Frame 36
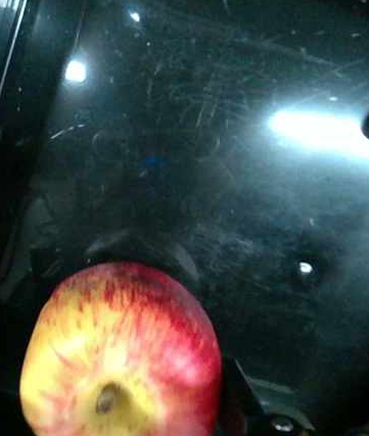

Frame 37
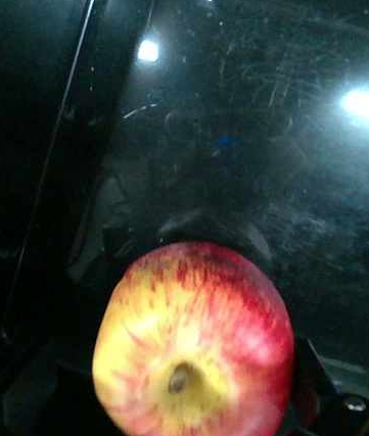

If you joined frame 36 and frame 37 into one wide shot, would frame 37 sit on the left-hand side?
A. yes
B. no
A
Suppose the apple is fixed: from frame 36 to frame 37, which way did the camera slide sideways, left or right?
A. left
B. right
A
